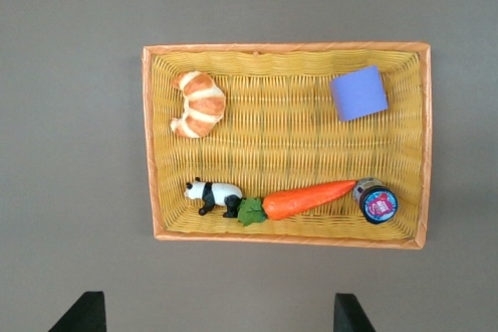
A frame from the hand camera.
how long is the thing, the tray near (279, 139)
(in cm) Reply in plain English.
Looks like 39.8 cm.
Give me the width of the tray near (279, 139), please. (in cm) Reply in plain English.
Around 28.0 cm across.
